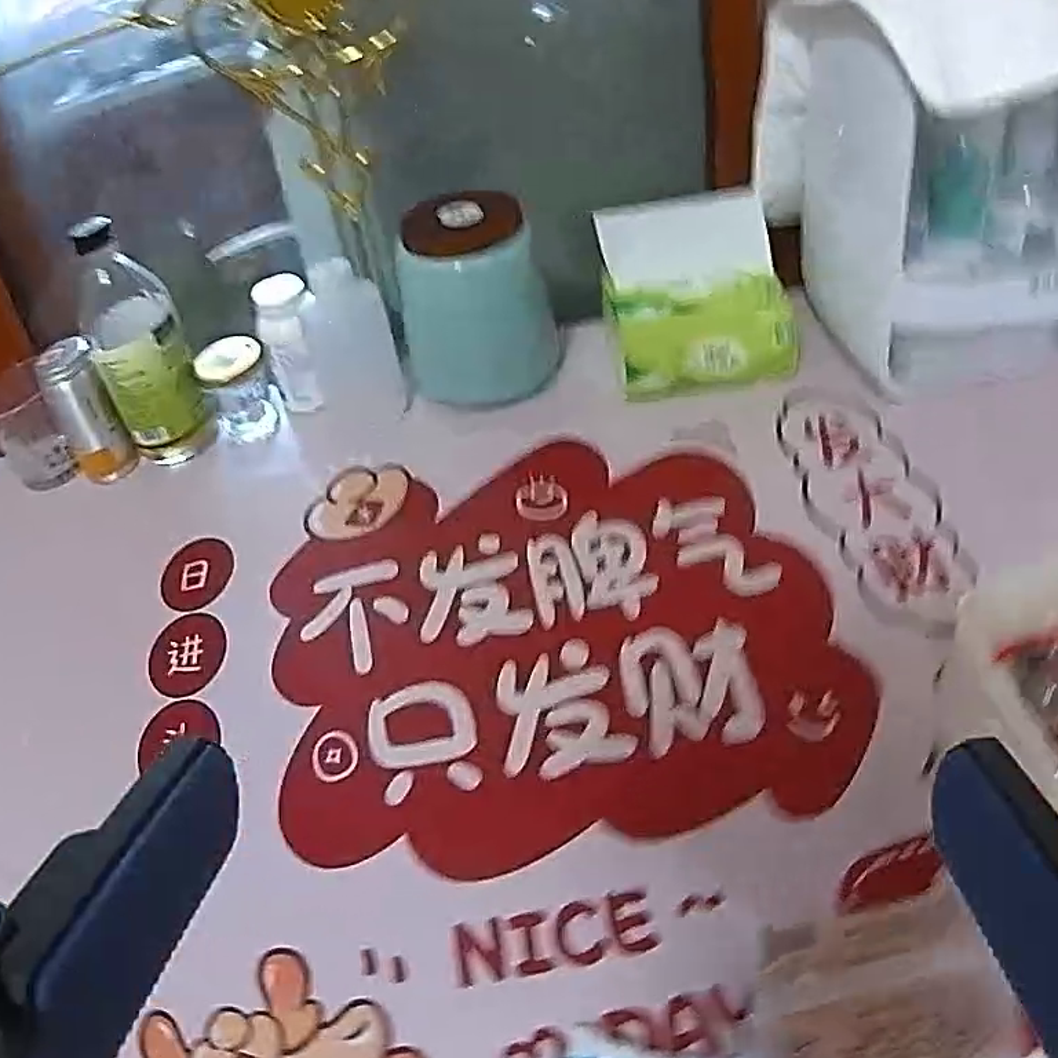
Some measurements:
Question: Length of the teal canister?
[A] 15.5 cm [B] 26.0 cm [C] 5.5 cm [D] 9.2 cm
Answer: A

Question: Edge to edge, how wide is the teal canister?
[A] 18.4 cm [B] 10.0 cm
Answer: B

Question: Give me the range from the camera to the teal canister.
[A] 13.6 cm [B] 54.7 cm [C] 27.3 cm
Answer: B

